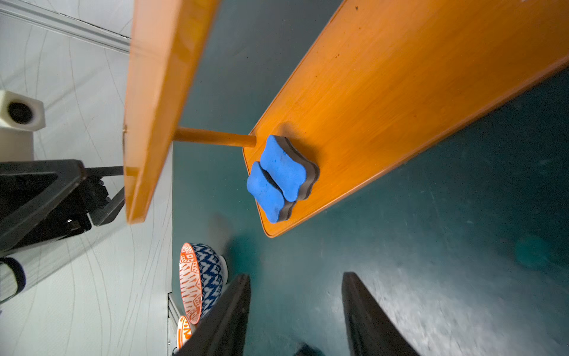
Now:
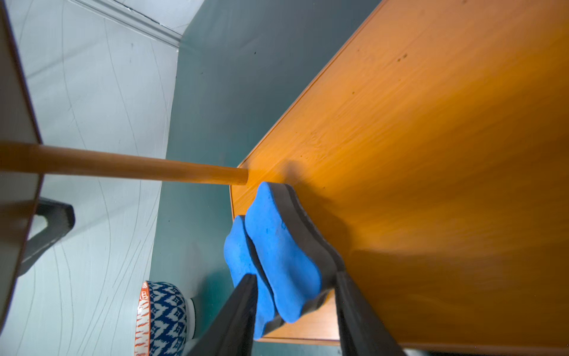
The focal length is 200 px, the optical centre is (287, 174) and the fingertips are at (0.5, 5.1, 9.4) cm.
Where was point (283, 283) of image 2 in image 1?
[287, 183]
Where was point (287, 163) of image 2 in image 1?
[282, 125]
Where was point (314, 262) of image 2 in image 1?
[302, 164]
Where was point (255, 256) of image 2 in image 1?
[269, 178]
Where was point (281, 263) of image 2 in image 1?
[285, 174]
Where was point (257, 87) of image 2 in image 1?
[253, 81]
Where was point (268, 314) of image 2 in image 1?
[280, 205]
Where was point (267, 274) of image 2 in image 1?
[278, 183]
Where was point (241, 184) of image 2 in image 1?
[252, 146]
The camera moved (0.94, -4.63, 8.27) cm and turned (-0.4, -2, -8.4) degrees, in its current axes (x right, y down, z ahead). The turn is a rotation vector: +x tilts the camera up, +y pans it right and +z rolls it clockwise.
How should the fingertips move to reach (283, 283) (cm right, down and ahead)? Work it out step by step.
In image 1: (287, 183)
Lens distortion: small
Without the rotation = (287, 183) rotated by (0.4, 2, 8.4) degrees = (293, 182)
Parallax in y = 182 - 283 = -101 px
Pixels from centre = 182 - 174 = 8 px
Depth = (focal length * move down - pixels from centre * move ahead) / parallax = (200 * (-4.63) - 8 * 8.27) / (-101) = (-926 - 66.16) / (-101) = -992.16 / (-101) = 9.8 cm
Right of the camera: about -0.2 cm
Down from the camera: about 5.0 cm
From the fingertips = (right, down, depth) - fingertips = (-0.2, 5.0, 9.8) - (0.5, 5.1, 9.4) = (-0.7, -0.1, 0.4) cm
Between the fingers? yes
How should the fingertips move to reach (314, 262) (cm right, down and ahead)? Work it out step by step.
In image 1: (302, 164)
Lens distortion: small
Without the rotation = (302, 164) rotated by (0.4, 2, 8.4) degrees = (310, 165)
Parallax in y = 165 - 262 = -97 px
Pixels from centre = 165 - 174 = -9 px
Depth = (focal length * move down - pixels from centre * move ahead) / parallax = (200 * (-4.63) - (-9) * 8.27) / (-97) = (-926 - (-74.43)) / (-97) = -851.57 / (-97) = 8.8 cm
Right of the camera: about 1.2 cm
Down from the camera: about 3.6 cm
From the fingertips = (right, down, depth) - fingertips = (1.2, 3.6, 8.8) - (0.5, 5.1, 9.4) = (0.7, -1.5, -0.6) cm
Between the fingers? maybe
